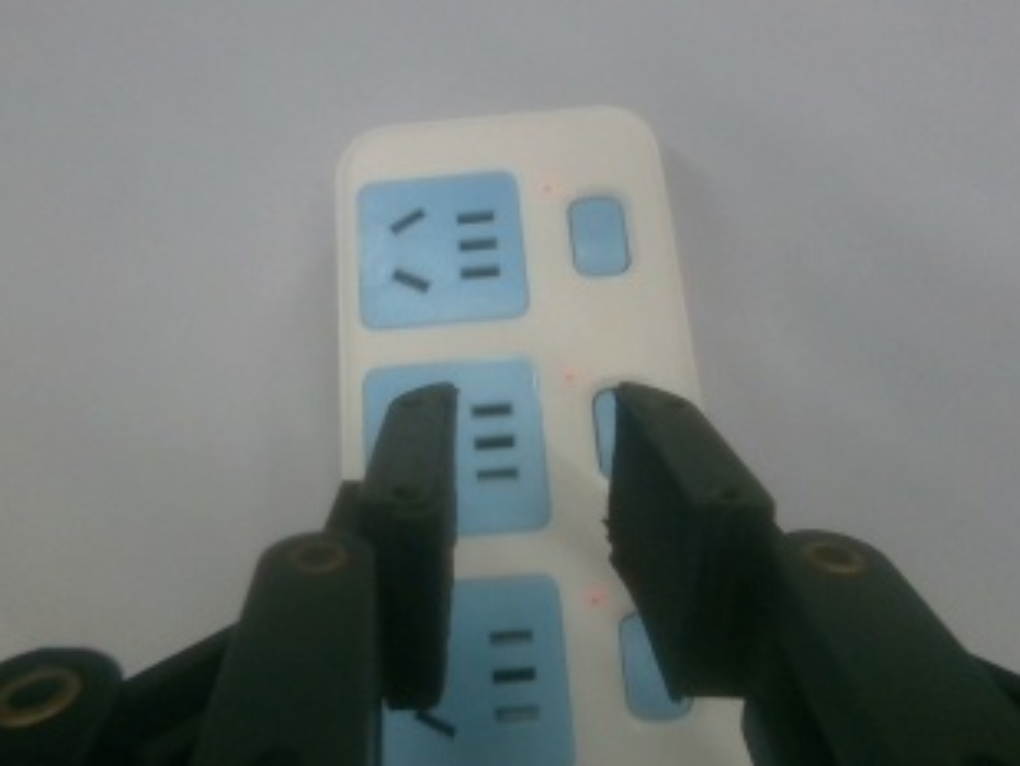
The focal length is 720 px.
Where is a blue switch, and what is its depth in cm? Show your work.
Pixel: (597, 212)
Edges: (574, 239), (627, 233)
Size in pixels = √((627 - 574)² + (239 - 233)²) = 53 px
Real size ≈ 1.1 cm
Distance = focal length × real size / size in pixels = 720 × 1.1 / 53 = 14.9 cm
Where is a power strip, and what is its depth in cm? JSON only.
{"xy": [511, 277], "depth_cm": 14.8}
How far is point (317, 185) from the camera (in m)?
0.189
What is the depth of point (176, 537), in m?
0.166
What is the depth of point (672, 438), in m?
0.085
